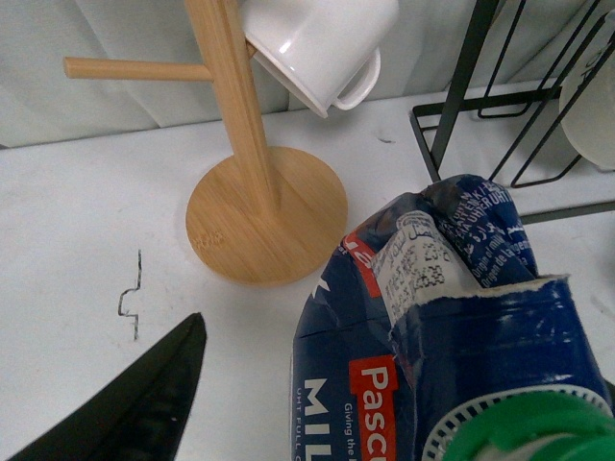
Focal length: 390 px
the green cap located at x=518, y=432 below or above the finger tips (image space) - below
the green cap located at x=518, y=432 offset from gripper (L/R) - right: 17 mm
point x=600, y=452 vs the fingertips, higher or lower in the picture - lower
